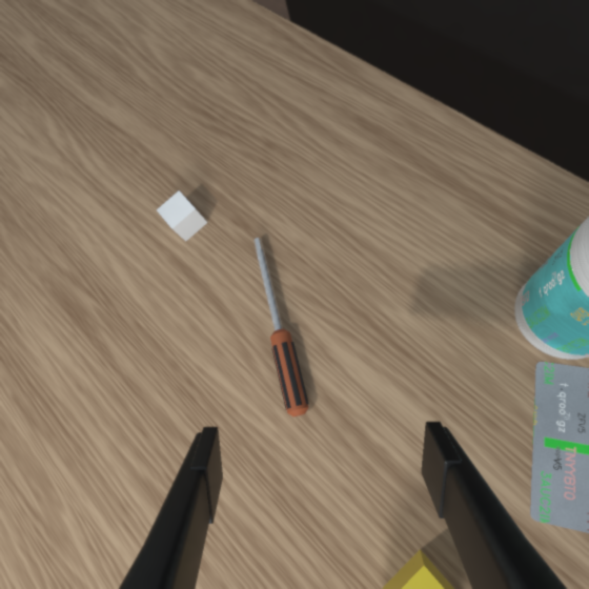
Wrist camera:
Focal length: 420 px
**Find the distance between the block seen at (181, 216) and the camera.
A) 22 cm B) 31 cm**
B) 31 cm

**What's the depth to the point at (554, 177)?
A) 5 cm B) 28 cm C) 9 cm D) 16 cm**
B) 28 cm

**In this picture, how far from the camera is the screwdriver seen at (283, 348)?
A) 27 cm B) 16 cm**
A) 27 cm

